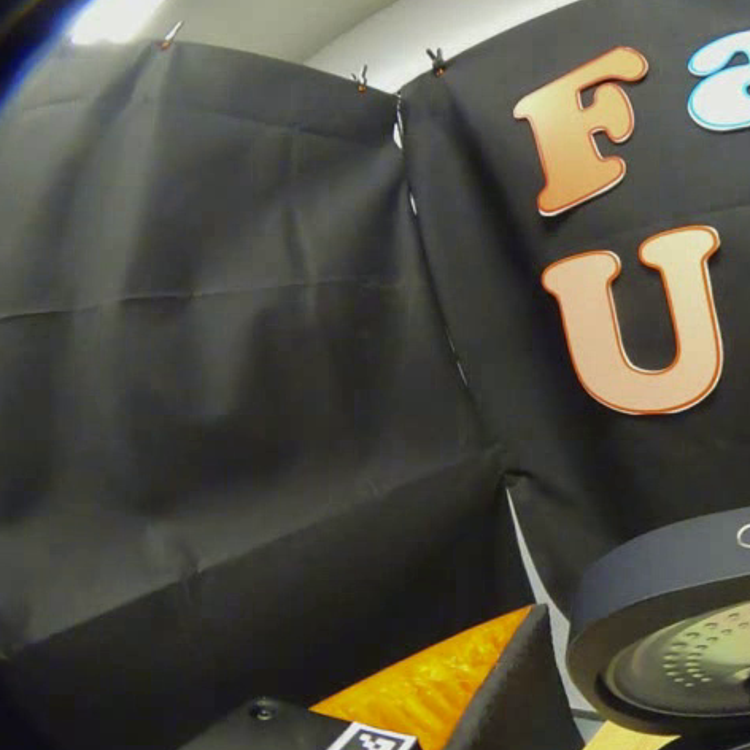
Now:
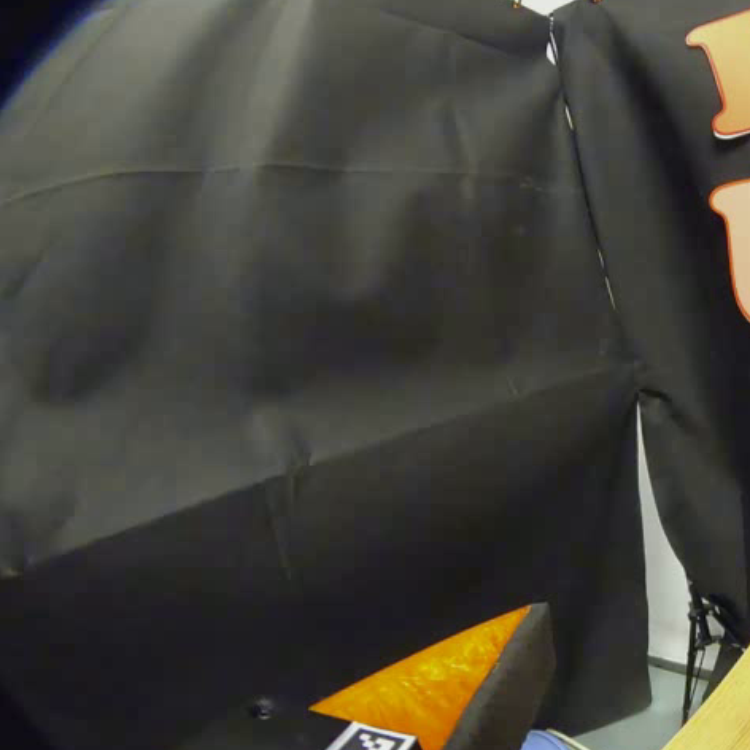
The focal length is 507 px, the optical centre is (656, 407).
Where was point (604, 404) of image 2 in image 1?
[466, 491]
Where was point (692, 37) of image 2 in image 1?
[518, 108]
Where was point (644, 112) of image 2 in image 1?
[481, 191]
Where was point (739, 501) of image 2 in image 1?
hidden
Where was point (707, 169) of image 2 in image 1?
[537, 248]
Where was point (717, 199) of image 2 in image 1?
[548, 278]
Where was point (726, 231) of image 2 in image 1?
[560, 309]
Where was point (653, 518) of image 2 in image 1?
[540, 586]
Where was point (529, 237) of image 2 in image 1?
[375, 335]
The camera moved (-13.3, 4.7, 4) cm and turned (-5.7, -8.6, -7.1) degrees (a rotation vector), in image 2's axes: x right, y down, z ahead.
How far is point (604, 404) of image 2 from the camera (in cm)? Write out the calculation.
Match in image 1: (466, 491)
Lens distortion: too large to triangulate
Depth ≈ 91.4 cm
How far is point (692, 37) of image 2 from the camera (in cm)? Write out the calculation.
Match in image 1: (518, 108)
Lens distortion: too large to triangulate
Depth ≈ 74.0 cm
